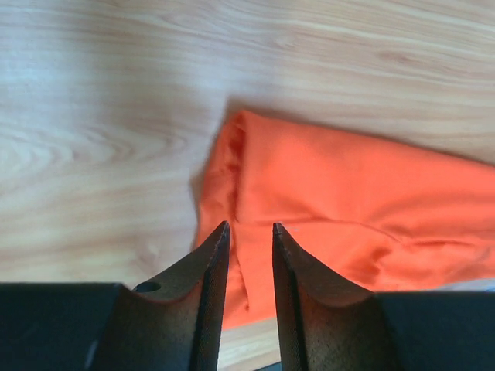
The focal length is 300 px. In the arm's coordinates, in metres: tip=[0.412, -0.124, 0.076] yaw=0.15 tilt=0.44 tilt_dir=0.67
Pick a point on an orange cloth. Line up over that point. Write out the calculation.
Orange cloth: pixel (397, 216)
Where the gripper would land: (219, 174)
Error right in the picture ≈ 0.173 m
Error up in the picture ≈ -0.092 m
Picture right, in the arm's axes = (cos(yaw), sin(yaw)) = (cos(0.15), sin(0.15)) = (0.989, 0.149)
Picture up, in the arm's axes = (-sin(yaw), cos(yaw)) = (-0.149, 0.989)
Move = error right × picture right + error up × picture up = 0.173 × (0.989, 0.149) + (-0.092) × (-0.149, 0.989) = (0.185, -0.065) m
Target = tip + move = (0.412, -0.124) + (0.185, -0.065) = (0.597, -0.189) m
Distance to move = √(0.185² + (-0.065)²) = 0.196 m
Lined up already (within 0.02 m)? 0.196 ≥ 0.02, so no
